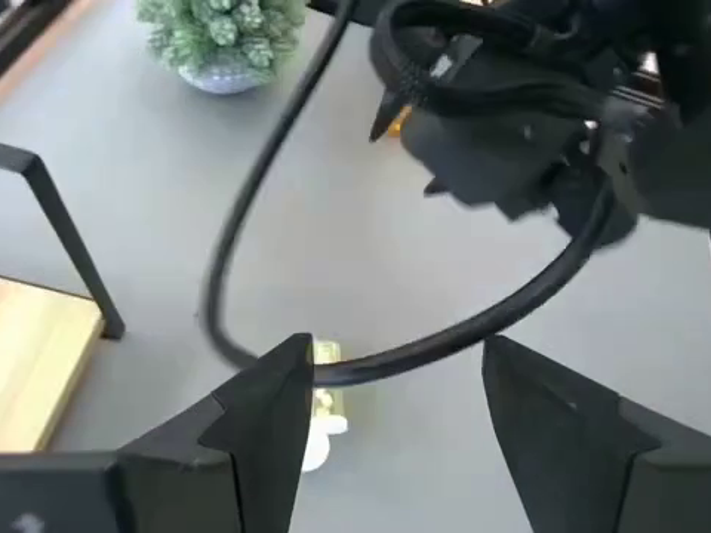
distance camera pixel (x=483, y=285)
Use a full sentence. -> Looking through the camera, pixel (x=483, y=285) is about 42 cm away.
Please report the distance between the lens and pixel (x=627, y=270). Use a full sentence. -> The range from the camera to pixel (x=627, y=270) is 46 cm.
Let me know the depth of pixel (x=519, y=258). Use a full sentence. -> Seen from the camera, pixel (x=519, y=258) lies at a depth of 44 cm.
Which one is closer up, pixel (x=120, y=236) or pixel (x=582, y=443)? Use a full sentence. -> When pixel (x=120, y=236) and pixel (x=582, y=443) are compared by distance to the camera, the closer is pixel (x=582, y=443).
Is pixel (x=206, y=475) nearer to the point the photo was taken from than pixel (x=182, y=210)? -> Yes
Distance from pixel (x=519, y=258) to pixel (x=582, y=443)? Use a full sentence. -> The direct distance between pixel (x=582, y=443) and pixel (x=519, y=258) works out to 40 cm.
